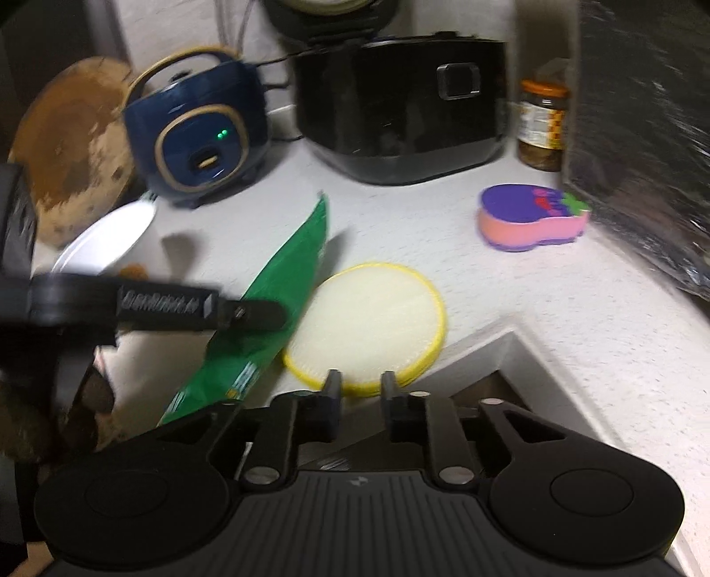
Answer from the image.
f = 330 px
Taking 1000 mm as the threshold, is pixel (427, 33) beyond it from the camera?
no

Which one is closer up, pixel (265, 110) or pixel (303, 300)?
It's pixel (303, 300).

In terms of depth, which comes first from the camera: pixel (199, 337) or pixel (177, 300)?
It's pixel (177, 300).

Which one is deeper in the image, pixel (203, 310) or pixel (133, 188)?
Pixel (133, 188) is farther.

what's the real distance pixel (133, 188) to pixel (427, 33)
Close to 636 mm.

